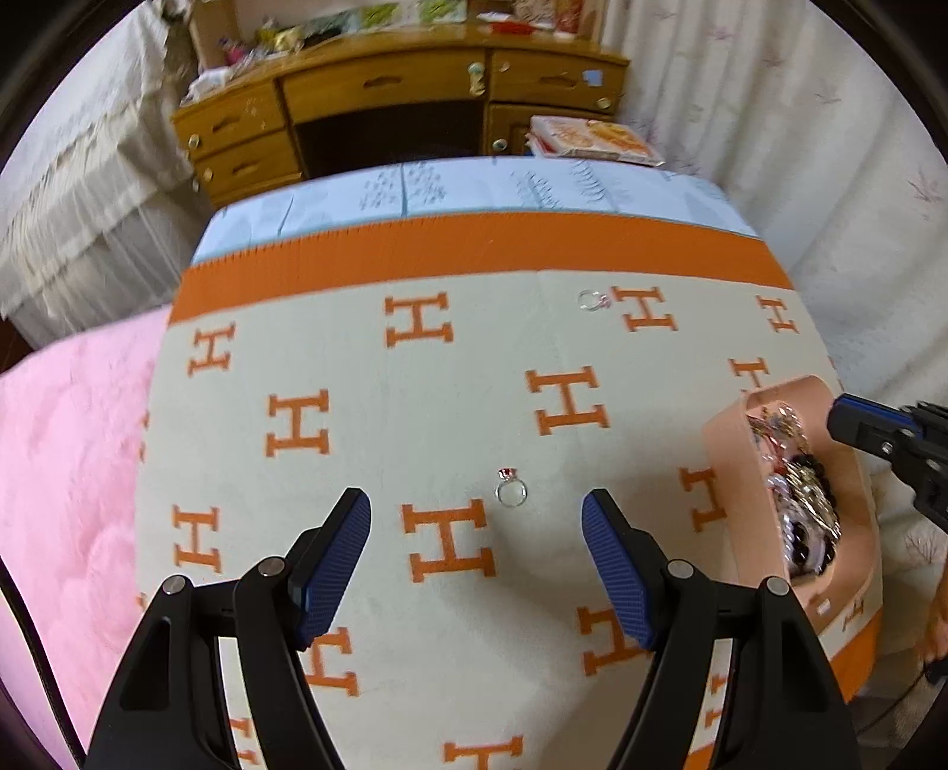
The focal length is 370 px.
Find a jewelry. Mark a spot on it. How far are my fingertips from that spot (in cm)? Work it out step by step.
Where the fingertips would meet: at (470, 497), depth: about 13.1 cm
Jewelry: at (511, 490), depth: about 20.1 cm
Forward = object depth - fingertip depth = 20.1 - 13.1 = 7.0 cm
Right of the fingertips: about 2.3 cm
Down from the fingertips: about 1.5 cm
Distance = sqrt(forward^2 + right^2 + down^2) = sqrt(7.0^2 + 2.3^2 + 1.5^2) = 7.5 cm
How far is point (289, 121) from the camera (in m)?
0.624
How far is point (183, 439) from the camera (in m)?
0.208
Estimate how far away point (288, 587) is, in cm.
6.9
